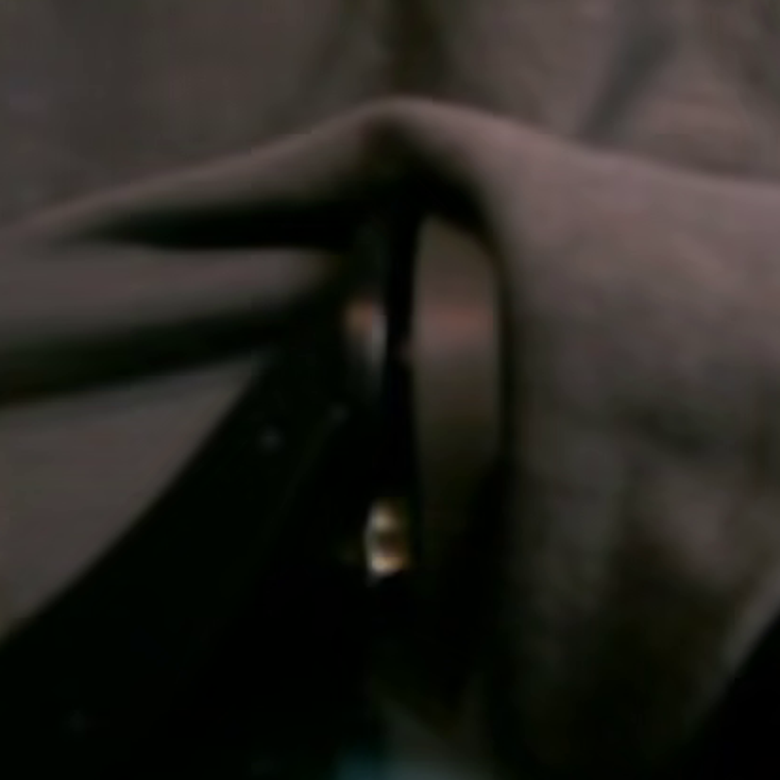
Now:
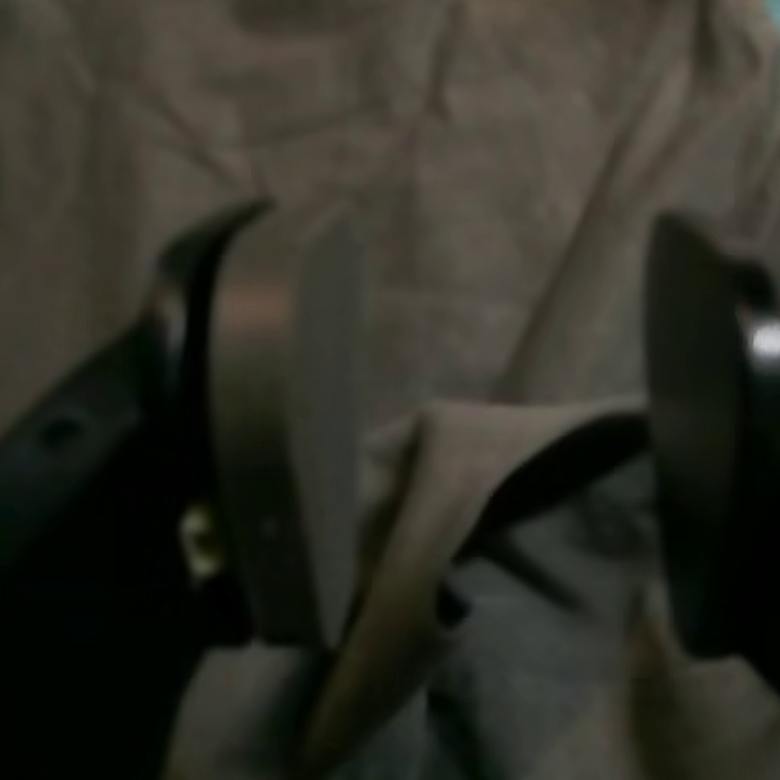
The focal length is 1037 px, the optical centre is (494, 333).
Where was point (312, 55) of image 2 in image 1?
out of view
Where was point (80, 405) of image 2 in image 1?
on the gripper
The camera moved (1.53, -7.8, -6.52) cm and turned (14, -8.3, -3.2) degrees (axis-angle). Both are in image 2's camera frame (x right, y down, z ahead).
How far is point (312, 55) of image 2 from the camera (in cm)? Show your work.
In image 1: out of view, so can't triangulate
Estimated depth ≈ 30.6 cm
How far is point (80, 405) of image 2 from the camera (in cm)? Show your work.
In image 1: it moves with the camera, so can't triangulate
Estimated depth ≈ 8.3 cm
